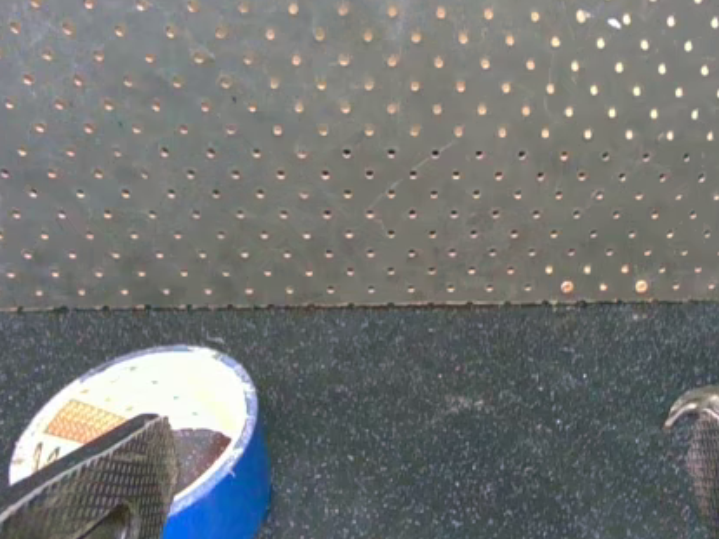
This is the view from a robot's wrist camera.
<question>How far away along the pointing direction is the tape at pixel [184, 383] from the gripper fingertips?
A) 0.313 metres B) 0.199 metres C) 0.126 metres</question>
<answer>C</answer>
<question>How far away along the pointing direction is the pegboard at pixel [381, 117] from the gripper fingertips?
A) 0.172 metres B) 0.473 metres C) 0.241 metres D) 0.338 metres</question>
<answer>C</answer>
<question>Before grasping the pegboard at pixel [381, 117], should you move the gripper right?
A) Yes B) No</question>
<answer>B</answer>
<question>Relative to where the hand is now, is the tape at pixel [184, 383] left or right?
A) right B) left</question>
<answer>B</answer>
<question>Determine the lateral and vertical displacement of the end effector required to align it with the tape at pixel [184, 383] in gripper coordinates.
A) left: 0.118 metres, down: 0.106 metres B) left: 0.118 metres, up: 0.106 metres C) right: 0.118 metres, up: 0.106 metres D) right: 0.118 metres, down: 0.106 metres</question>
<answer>A</answer>
